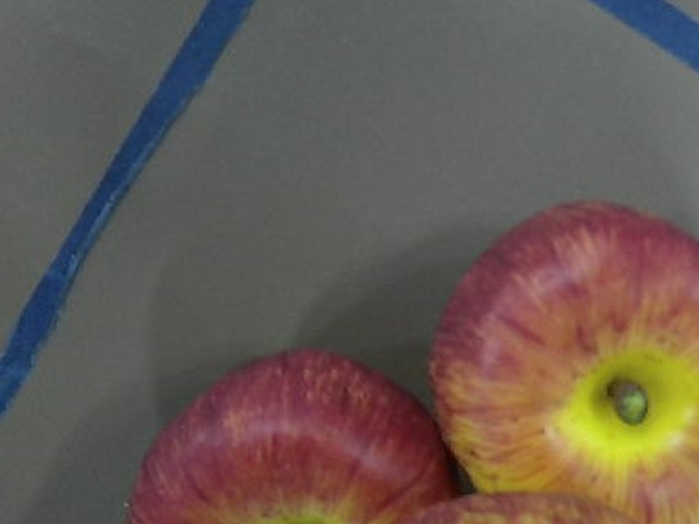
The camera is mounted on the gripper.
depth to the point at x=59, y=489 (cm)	22.7
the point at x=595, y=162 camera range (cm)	20.7
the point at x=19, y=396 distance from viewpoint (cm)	22.7
